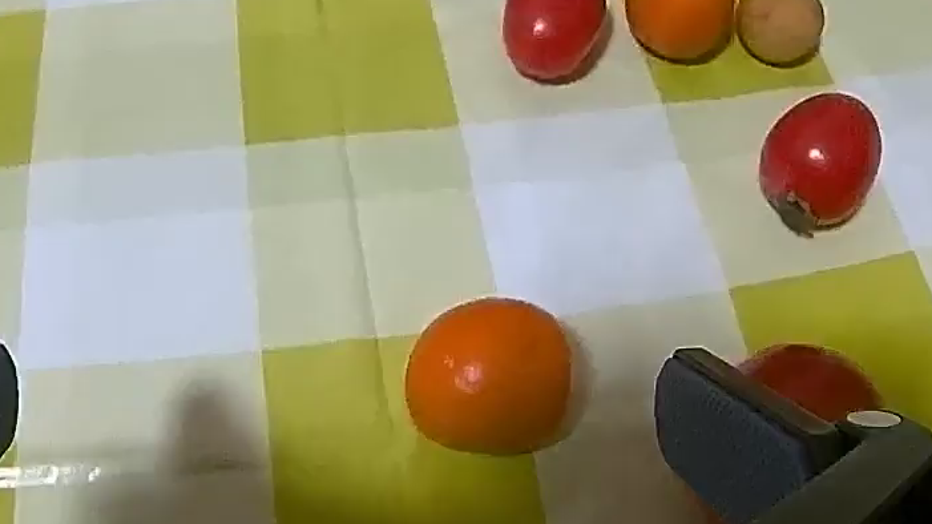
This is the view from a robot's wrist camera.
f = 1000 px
> Relative to the red tomato located at (822, 148), is steering to the left a move away from or toward it? Format: JSON
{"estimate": "away from"}
> If the image were mirrored left-to-right, which side would the red tomato located at (822, 148) be on relative to the small orange located at (489, 370), left or right? Format: JSON
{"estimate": "left"}
